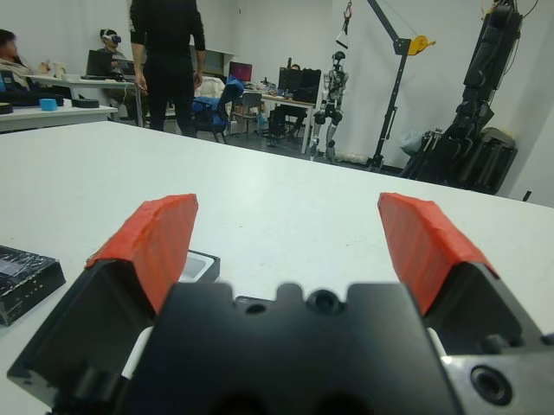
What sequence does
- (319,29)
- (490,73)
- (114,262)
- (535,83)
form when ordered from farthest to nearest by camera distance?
(319,29), (535,83), (490,73), (114,262)

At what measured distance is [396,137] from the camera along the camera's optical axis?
312.2cm

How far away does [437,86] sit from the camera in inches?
109.31

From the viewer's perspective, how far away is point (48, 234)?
11.26 inches

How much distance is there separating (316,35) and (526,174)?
3070mm

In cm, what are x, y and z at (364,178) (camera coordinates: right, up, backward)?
(19.2, 11.0, -62.4)

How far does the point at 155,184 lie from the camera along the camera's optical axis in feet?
1.463

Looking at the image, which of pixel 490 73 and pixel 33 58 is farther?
pixel 33 58

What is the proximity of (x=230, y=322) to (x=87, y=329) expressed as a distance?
3.9cm

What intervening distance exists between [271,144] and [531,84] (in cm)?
284.0

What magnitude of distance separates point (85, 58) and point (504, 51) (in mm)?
3861

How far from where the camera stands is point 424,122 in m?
2.960

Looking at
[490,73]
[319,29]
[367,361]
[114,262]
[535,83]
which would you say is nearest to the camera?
[367,361]

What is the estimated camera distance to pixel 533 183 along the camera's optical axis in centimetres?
233.8

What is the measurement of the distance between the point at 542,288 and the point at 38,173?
75.9 centimetres

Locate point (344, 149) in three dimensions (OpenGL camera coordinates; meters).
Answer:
(0.775, 0.978, -3.366)

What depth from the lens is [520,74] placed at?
95.55 inches

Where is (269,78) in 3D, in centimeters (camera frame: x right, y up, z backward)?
(-24.8, 228.5, -403.8)

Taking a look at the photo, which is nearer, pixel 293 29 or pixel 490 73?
pixel 490 73

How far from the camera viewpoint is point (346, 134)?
129.16 inches

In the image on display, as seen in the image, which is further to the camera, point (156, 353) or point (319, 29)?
point (319, 29)

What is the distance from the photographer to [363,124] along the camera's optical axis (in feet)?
10.352

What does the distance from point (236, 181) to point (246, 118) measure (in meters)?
3.644
